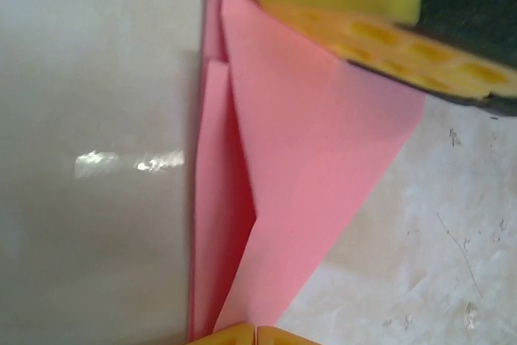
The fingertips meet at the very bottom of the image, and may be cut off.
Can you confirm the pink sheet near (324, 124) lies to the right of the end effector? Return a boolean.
true
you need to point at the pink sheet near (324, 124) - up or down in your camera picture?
up
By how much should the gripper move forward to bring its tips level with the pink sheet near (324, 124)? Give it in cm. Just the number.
3.5
